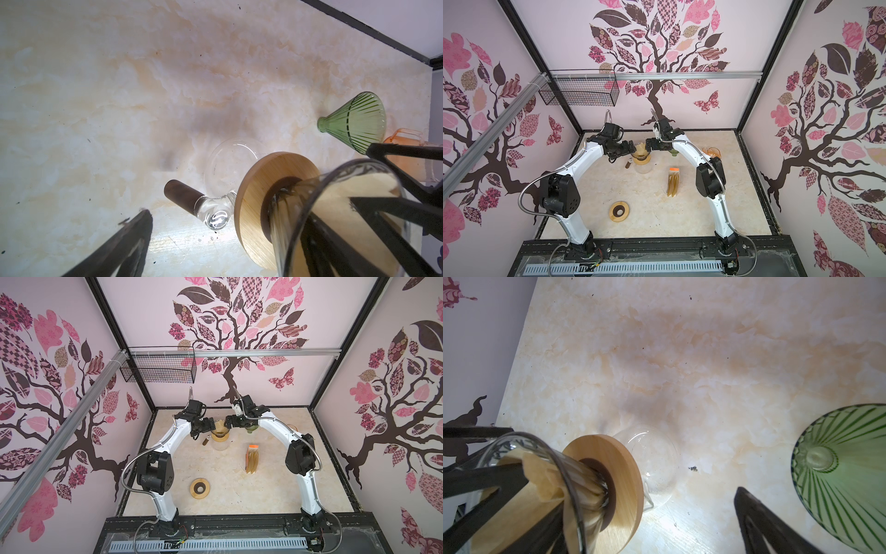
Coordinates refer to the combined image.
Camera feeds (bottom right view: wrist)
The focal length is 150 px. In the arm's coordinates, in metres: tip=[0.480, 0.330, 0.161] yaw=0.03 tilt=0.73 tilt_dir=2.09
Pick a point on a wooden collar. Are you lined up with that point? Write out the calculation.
Wooden collar: pixel (620, 464)
Where the gripper would land, going straight down: (693, 460)
Offset right in the image ≈ -0.042 m
Offset up in the image ≈ 0.012 m (measured parallel to the ground, though from here the point appears below the landing spot)
Image right, in the arm's axes = (cos(yaw), sin(yaw)) = (cos(0.03), sin(0.03)) = (1.000, 0.030)
Image up, in the arm's axes = (-sin(yaw), cos(yaw)) = (-0.030, 1.000)
Move = offset right · image right + offset up · image up = -0.042 · (1.000, 0.030) + 0.012 · (-0.030, 1.000) = (-0.042, 0.011) m
Target = tip + move = (0.480, 0.330) + (-0.042, 0.011) = (0.438, 0.341) m
Length of the move = √((-0.042)² + 0.011²) = 0.043 m
Lined up (within 0.02 m)? 0.043 ≥ 0.02, so no
